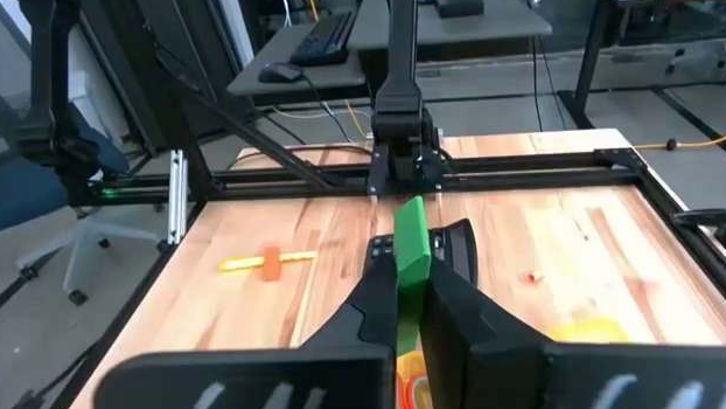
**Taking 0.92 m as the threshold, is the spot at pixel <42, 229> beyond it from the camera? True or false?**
true

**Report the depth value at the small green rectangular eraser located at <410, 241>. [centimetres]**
Estimated at 9.4 cm.

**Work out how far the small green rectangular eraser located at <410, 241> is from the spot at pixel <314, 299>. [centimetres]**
41.0 cm

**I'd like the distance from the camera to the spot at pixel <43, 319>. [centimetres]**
Depth: 160.1 cm.

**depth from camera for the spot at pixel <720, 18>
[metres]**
It's about 2.463 m away.

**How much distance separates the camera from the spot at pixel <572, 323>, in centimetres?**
I'd estimate 41.1 cm.

